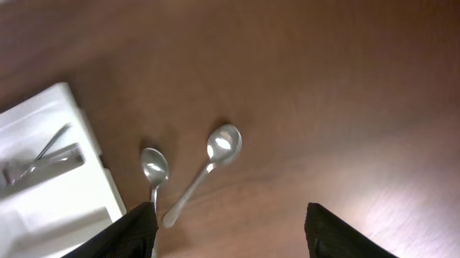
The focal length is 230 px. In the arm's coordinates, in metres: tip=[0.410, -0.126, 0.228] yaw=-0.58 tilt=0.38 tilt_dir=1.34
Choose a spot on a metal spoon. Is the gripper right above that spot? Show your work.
Metal spoon: at (224, 140)
Where the gripper would land: (251, 141)
Gap right in the picture ≈ -0.039 m
Gap up in the picture ≈ -0.001 m
Picture right, in the arm's axes = (cos(yaw), sin(yaw)) = (cos(-0.58), sin(-0.58)) = (0.836, -0.548)
Picture up, in the arm's axes = (-sin(yaw), cos(yaw)) = (0.548, 0.836)
Move = gap right · picture right + gap up · picture up = -0.039 · (0.836, -0.548) + (-0.001) · (0.548, 0.836) = (-0.033, 0.021) m
Goal = tip + move = (0.410, -0.126) + (-0.033, 0.021) = (0.377, -0.105) m
Length of the move = √((-0.033)² + 0.021²) = 0.039 m
Lined up (within 0.02 m)? 0.039 ≥ 0.02, so no
